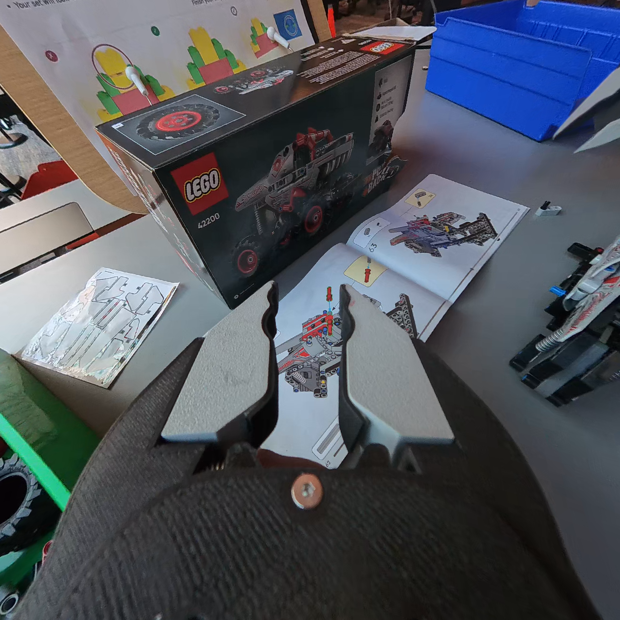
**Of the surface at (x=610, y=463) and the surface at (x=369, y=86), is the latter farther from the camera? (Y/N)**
Y

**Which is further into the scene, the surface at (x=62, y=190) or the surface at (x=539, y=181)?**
the surface at (x=62, y=190)

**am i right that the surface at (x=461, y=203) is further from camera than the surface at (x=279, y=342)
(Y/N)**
Y

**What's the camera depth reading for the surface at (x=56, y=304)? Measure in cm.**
27.8 centimetres

